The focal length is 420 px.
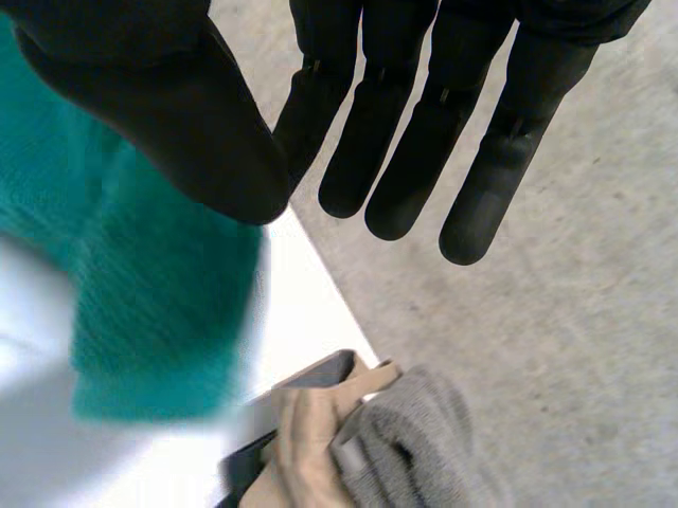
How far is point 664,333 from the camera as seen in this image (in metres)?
0.573

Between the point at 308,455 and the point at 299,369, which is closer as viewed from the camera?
the point at 308,455

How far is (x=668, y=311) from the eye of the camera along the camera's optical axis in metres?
0.567

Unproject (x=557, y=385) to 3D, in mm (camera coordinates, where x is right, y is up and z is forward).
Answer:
(342, -208, 637)

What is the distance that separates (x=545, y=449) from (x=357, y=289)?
394mm

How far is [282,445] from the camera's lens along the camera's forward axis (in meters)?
0.318

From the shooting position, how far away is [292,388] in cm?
32.9

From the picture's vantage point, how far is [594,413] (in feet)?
2.040

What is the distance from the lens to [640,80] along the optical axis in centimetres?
54.3

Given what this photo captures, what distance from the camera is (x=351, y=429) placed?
305 millimetres

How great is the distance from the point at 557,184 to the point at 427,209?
0.624 ft

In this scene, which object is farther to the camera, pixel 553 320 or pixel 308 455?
pixel 553 320

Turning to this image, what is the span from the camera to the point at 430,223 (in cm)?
67.5

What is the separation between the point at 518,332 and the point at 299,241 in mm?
384

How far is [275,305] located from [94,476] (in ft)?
1.000

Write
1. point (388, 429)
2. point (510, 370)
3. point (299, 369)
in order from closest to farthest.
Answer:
1. point (388, 429)
2. point (299, 369)
3. point (510, 370)

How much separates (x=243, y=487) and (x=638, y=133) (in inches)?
24.91

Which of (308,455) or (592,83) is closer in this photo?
(308,455)

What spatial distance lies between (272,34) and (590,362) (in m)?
0.744

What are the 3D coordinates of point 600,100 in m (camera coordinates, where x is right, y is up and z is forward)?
(0.360, 0.205, 0.563)

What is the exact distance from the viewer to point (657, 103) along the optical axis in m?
0.539

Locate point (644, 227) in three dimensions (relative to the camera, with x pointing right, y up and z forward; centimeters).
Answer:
(42.2, 3.2, 56.4)

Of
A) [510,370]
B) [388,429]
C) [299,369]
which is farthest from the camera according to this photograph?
[510,370]
